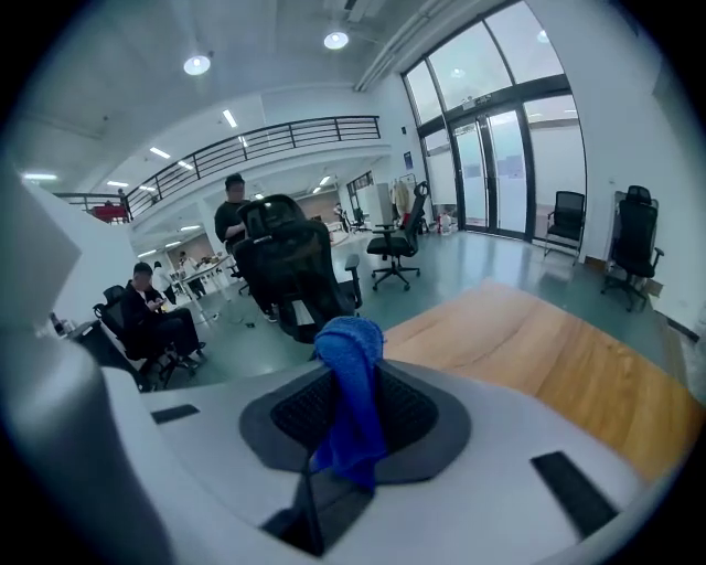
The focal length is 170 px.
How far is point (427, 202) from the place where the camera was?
4149mm

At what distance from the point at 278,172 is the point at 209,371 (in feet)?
15.169

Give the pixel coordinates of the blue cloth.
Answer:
[351, 381]

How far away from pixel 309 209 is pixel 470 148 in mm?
5360

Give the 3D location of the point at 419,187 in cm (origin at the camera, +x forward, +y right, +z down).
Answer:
(163.4, 72.7, -98.5)

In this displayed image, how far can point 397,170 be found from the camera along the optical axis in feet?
14.552

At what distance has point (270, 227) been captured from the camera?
64.6 centimetres

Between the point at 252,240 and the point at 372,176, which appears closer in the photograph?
the point at 252,240

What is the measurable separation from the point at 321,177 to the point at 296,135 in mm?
1800

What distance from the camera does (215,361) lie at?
4.625 feet

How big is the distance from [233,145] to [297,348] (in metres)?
5.213

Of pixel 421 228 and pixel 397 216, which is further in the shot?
pixel 397 216

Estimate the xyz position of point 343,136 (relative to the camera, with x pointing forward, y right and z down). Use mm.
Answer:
(4035, -288, -4114)

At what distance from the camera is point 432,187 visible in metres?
3.970

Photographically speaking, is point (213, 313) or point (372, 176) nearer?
point (213, 313)

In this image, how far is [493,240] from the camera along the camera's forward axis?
2.692 m

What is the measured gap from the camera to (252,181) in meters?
3.811

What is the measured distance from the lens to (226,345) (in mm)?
1631
